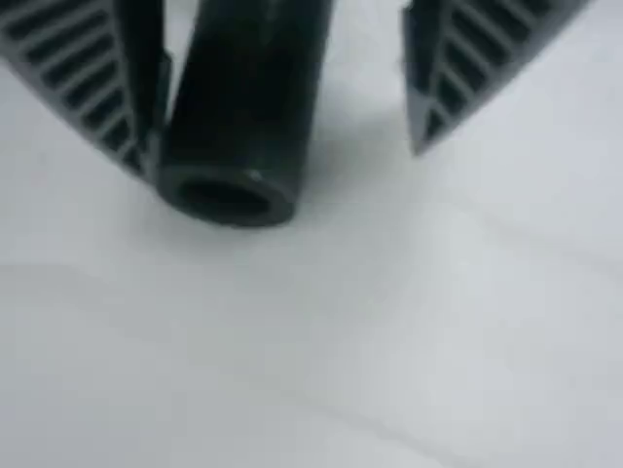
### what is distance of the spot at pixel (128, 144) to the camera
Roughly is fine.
9 cm

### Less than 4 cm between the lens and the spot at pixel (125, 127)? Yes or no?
no

